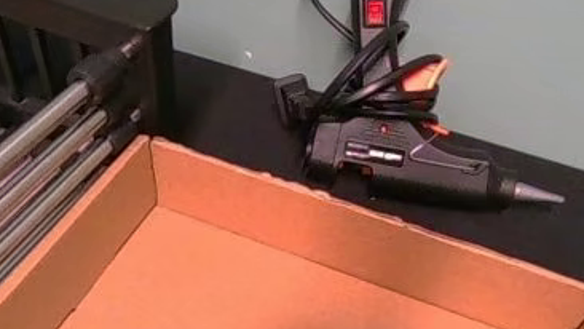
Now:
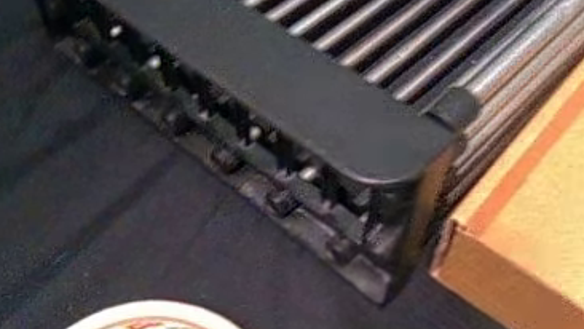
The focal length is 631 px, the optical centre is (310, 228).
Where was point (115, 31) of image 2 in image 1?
out of view
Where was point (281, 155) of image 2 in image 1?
out of view
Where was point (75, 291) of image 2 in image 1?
out of view
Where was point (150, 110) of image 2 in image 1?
out of view
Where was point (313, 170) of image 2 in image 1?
out of view
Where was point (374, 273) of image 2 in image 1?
out of view
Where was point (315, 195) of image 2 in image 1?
out of view
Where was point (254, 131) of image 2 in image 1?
out of view
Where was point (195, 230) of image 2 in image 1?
out of view
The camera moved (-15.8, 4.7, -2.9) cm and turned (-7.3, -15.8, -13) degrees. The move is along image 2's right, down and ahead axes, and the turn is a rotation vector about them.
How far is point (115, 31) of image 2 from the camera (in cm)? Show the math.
Same point in image 1: out of view, so can't triangulate
Depth by eye ≈ 29.2 cm
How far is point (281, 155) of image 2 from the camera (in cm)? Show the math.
Same point in image 1: out of view, so can't triangulate
Depth by eye ≈ 23.8 cm
